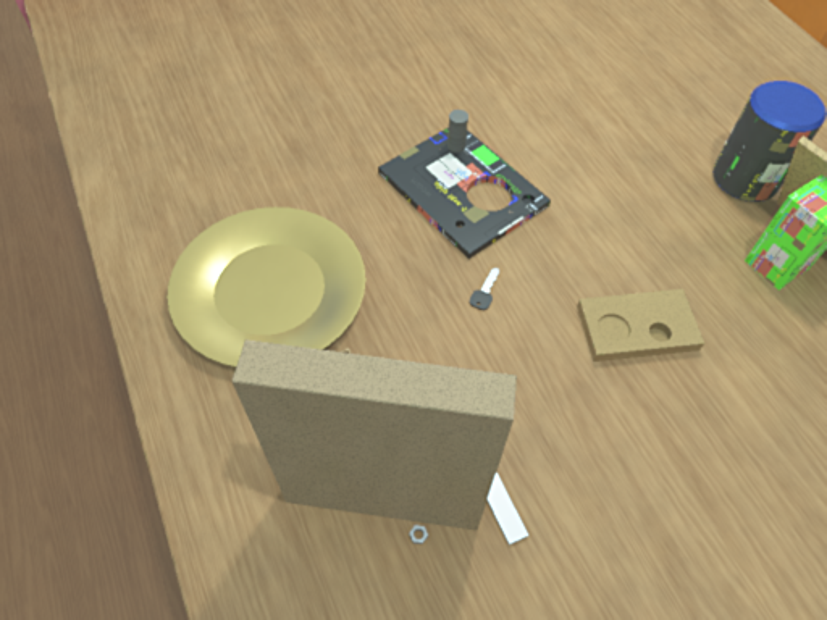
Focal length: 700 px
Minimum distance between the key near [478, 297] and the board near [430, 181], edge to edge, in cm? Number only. 2.6
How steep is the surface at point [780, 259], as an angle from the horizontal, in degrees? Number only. 90
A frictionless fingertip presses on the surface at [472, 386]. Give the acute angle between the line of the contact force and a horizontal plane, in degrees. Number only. 90
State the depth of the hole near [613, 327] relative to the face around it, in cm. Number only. 0.4
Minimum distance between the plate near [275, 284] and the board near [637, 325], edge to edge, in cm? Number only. 21.0
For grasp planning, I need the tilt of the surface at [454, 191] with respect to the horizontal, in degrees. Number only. 0
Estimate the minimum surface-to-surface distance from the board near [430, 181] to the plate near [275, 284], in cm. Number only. 8.5
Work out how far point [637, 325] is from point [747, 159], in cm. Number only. 22.7
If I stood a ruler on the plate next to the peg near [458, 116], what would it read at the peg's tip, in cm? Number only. 4.5
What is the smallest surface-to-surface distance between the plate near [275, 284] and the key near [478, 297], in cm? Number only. 10.4
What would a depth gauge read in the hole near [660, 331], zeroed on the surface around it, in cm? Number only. 1.2
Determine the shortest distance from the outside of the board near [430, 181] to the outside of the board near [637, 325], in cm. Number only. 11.0
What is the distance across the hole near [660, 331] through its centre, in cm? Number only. 2.1
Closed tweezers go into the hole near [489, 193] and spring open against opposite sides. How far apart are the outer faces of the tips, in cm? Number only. 5.1
